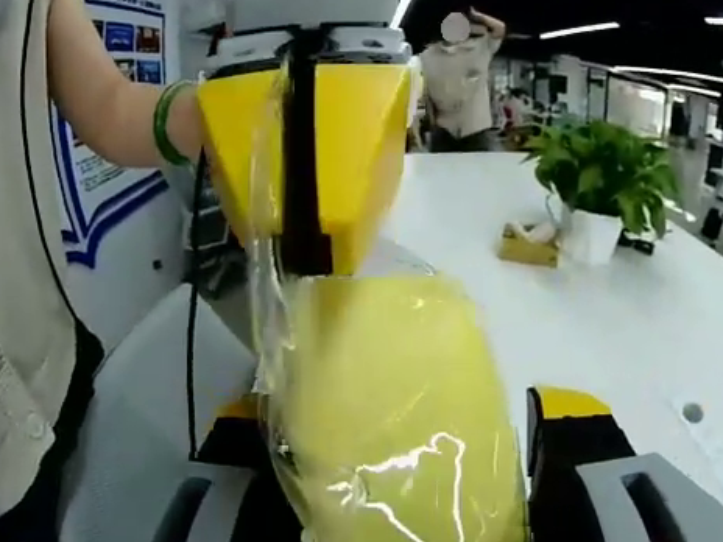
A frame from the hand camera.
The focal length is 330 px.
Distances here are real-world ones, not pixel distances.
(1) What distance is there between the point at [687, 316] and the point at [242, 346]?
Solution: Close to 79.8 cm.
(2) Depth to the point at [446, 200], please.
Solution: About 100.3 cm from the camera.
(3) how far away is the point at [543, 292] from the camera in this shot
Solution: Estimated at 54.8 cm.
(4) In the actual world, the point at [215, 288] is how far from the point at [543, 292]?
Solution: I get 203.6 cm.
(5) Guess how far the point at [687, 316] is from the lens.
Solution: Somewhere near 39.0 cm.
(6) Is the point at [215, 288] further back in the scene than the point at [242, 346]? True or false?
Solution: true
(7) Please identify which of the point at [139, 282] and the point at [600, 176] is nearest the camera.
Solution: Pretty sure it's the point at [600, 176].
(8) Measure the point at [446, 200] to the point at [139, 282], straight line.
Solution: Estimated: 171.5 cm.
